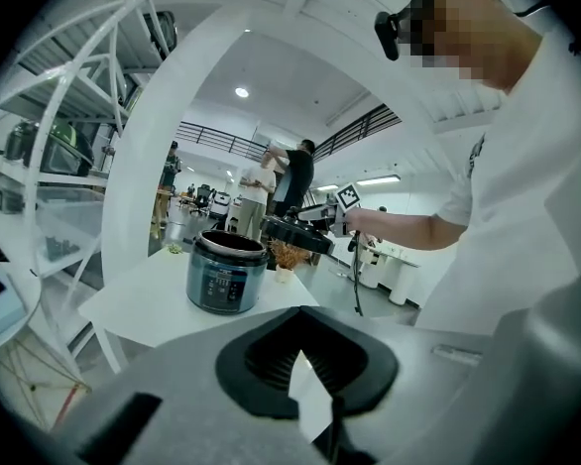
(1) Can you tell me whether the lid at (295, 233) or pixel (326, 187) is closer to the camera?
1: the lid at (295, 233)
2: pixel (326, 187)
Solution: 1
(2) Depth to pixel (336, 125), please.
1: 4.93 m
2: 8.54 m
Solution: 1
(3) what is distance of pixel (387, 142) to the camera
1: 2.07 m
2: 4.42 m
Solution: 1
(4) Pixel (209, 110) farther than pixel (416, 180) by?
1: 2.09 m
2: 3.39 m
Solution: 1
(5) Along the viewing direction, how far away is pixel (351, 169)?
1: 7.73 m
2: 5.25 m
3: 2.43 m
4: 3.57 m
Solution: 4
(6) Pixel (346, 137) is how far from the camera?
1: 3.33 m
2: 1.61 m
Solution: 1
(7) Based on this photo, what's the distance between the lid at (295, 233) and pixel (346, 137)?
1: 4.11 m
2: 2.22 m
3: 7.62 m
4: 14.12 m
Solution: 1
